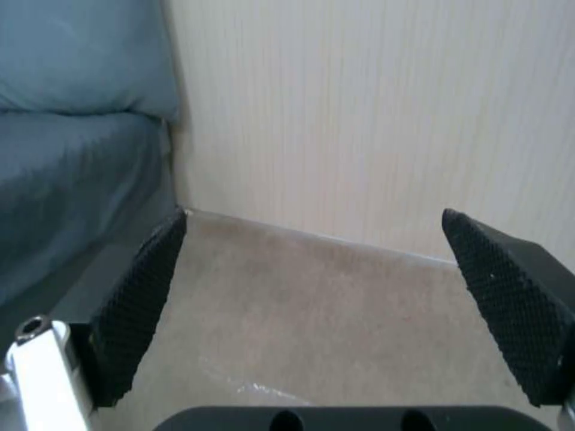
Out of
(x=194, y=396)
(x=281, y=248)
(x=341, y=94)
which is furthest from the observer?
(x=281, y=248)

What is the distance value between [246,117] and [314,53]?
243 millimetres

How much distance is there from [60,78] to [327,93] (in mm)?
714

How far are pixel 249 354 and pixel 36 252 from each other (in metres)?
0.47

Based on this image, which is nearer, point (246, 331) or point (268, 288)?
point (246, 331)

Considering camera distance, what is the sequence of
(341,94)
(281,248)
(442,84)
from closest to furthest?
(442,84)
(341,94)
(281,248)

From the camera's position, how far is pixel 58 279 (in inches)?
25.92

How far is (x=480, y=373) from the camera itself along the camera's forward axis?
0.58 metres

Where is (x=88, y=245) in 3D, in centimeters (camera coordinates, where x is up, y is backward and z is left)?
(-5.2, -70.1, 47.9)

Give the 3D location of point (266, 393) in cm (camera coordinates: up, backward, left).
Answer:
(-25.4, -56.1, 4.3)

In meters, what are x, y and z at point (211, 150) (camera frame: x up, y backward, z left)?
(0.160, -0.940, 0.248)

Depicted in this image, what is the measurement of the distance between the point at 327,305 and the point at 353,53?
18.01 inches

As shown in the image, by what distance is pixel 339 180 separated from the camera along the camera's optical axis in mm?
828

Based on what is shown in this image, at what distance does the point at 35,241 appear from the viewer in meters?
0.60

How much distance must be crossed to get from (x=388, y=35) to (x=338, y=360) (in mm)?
544

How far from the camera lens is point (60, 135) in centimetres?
70.1

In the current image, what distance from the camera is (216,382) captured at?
58.0cm

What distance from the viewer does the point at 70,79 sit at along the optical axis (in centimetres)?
78.3

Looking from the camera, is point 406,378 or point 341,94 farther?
point 341,94

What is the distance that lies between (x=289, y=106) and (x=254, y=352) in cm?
47.9

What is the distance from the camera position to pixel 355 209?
846 mm

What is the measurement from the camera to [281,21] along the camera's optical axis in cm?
72.1
